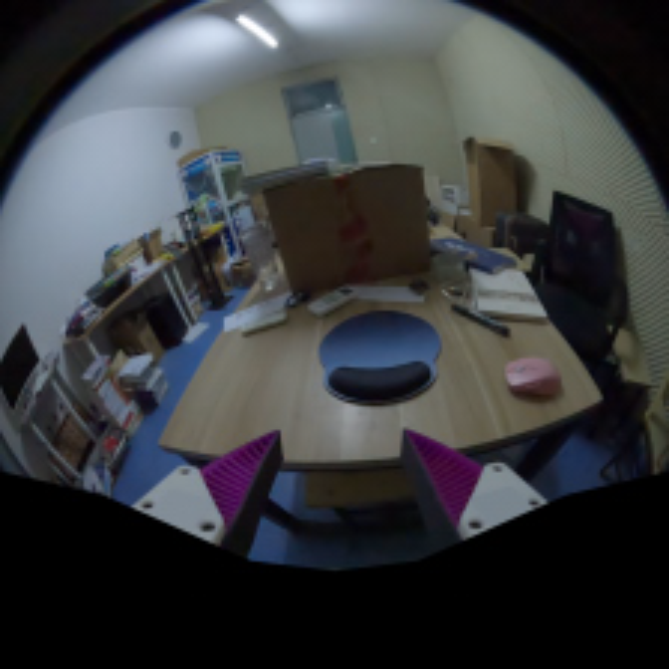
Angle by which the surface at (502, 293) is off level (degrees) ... 1°
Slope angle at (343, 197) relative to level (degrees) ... 88°
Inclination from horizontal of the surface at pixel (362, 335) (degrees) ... 1°
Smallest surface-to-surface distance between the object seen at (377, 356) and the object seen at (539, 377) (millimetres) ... 115 mm
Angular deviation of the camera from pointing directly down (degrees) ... 55°
